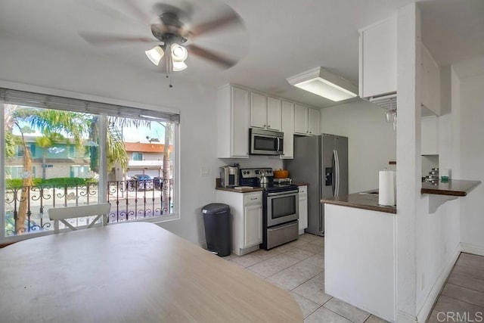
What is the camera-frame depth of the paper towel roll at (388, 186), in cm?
193.9
